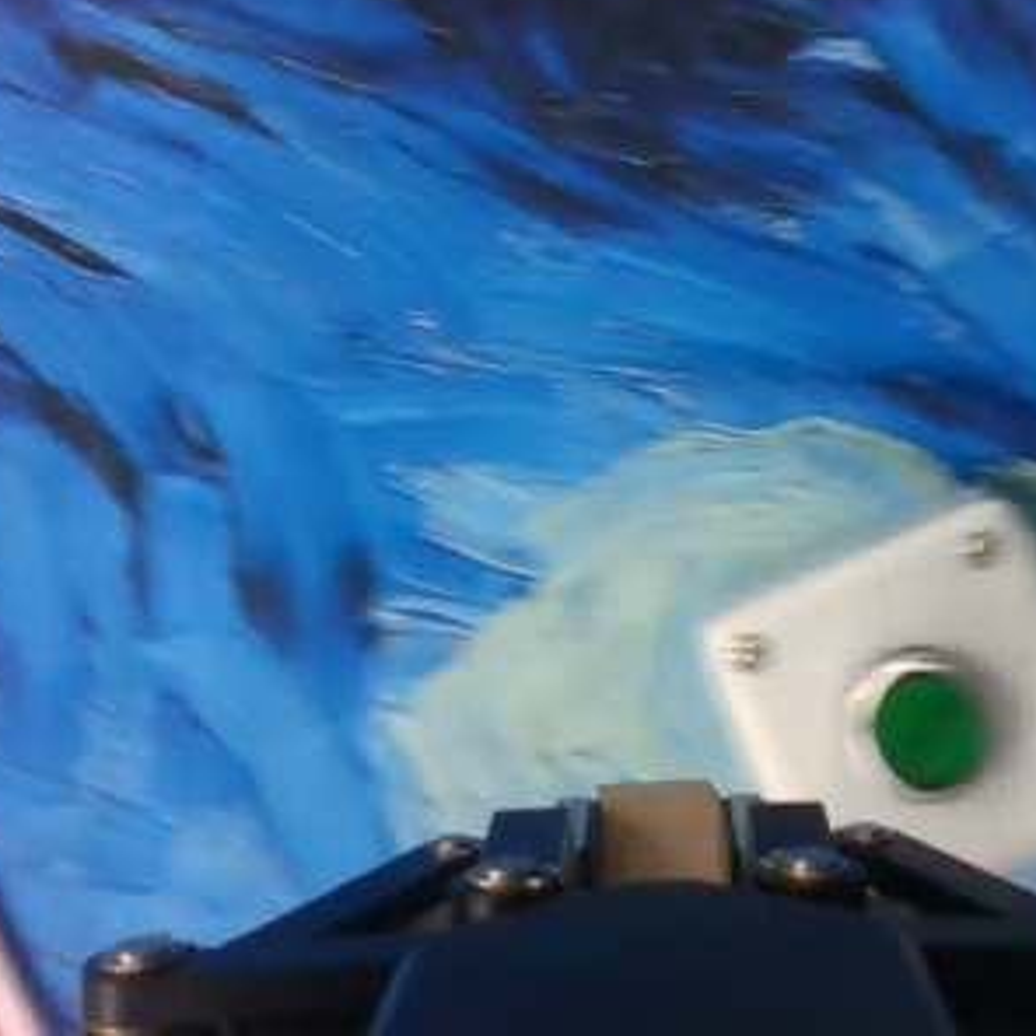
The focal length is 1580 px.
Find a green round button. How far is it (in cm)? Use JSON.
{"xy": [932, 694], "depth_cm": 30.3}
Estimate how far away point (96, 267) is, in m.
0.40
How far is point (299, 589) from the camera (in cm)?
39.4
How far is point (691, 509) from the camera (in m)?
0.39
